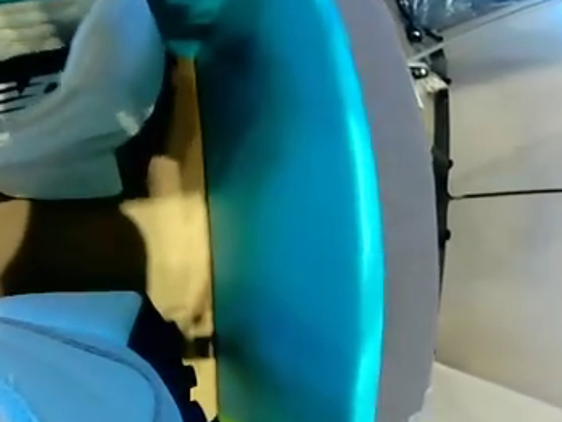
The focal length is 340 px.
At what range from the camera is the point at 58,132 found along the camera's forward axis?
105 millimetres

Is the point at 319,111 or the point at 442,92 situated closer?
the point at 319,111

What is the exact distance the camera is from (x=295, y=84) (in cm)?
11.7

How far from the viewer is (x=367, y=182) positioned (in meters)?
0.095

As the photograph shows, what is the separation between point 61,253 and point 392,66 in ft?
1.134

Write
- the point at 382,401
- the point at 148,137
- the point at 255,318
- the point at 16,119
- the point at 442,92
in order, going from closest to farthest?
the point at 16,119
the point at 255,318
the point at 148,137
the point at 382,401
the point at 442,92

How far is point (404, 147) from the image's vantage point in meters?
0.316

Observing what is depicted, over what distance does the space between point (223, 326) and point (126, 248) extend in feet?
0.243

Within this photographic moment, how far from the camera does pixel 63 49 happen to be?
0.137 metres

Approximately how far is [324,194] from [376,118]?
0.731 ft

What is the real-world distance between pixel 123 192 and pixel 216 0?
0.127 metres

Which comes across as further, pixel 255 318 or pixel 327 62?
pixel 255 318

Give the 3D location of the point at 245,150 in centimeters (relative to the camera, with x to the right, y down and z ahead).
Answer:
(-1.6, -2.8, 15.8)

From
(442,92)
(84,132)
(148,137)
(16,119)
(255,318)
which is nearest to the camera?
(16,119)

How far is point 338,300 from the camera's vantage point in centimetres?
10.0

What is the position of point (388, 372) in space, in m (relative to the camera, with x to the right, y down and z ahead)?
(0.109, 0.141, 0.283)

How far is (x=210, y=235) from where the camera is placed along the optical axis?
0.208 m

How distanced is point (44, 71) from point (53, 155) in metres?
0.054

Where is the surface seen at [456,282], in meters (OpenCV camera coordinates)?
(0.763, 0.248, 1.297)

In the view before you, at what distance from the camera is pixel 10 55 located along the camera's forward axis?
0.124 m

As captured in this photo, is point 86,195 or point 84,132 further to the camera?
point 86,195

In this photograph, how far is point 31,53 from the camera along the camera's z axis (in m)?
0.131

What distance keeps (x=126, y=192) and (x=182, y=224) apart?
4.0 centimetres
